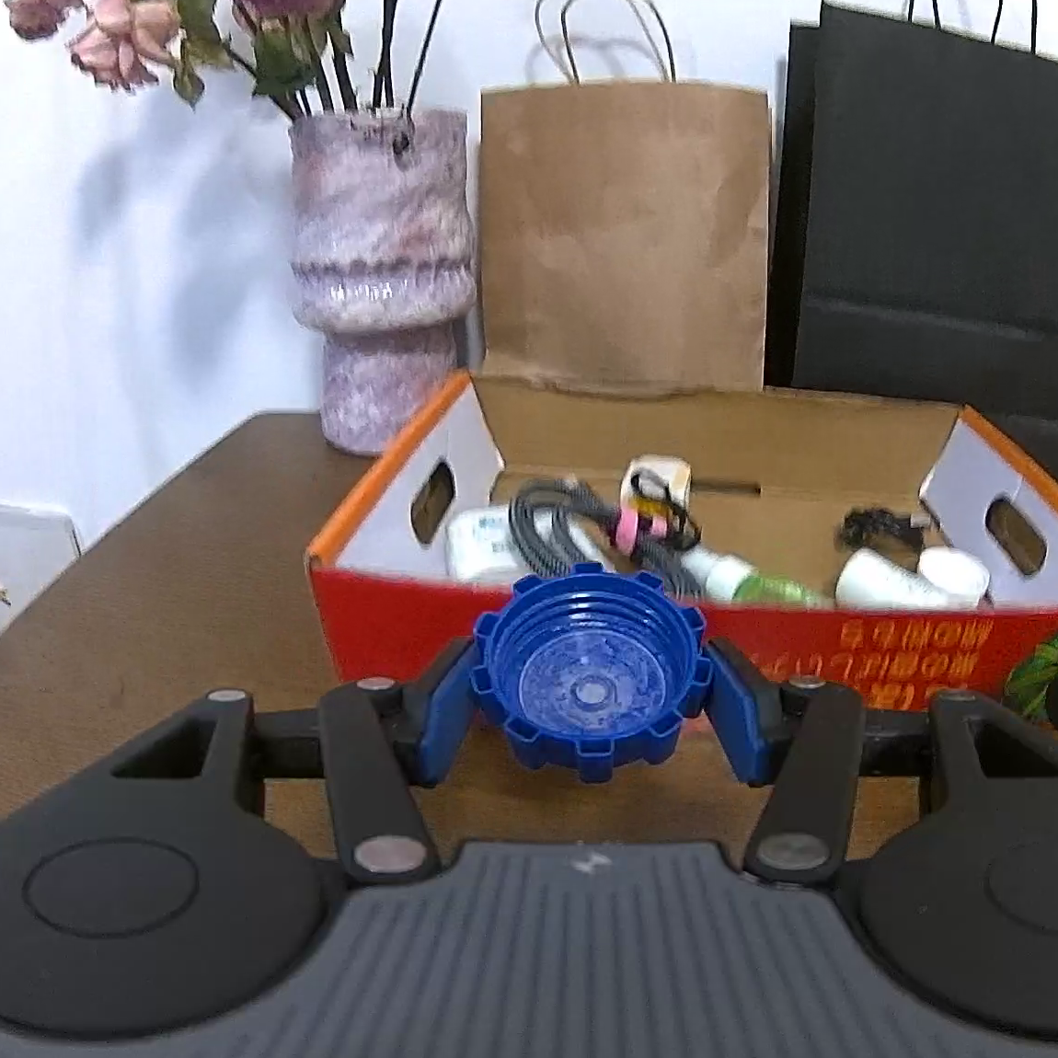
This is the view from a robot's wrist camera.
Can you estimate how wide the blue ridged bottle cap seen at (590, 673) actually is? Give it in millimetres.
48 mm, roughly.
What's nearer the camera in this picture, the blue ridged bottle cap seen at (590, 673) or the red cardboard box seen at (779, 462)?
It looks like the blue ridged bottle cap is nearer.
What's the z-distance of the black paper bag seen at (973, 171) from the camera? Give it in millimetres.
Maybe 360 mm.
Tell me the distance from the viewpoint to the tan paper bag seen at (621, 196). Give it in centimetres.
The camera is 43.5 cm from the tan paper bag seen at (621, 196).
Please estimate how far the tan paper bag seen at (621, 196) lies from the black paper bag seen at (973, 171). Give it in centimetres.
Around 23.8 cm.
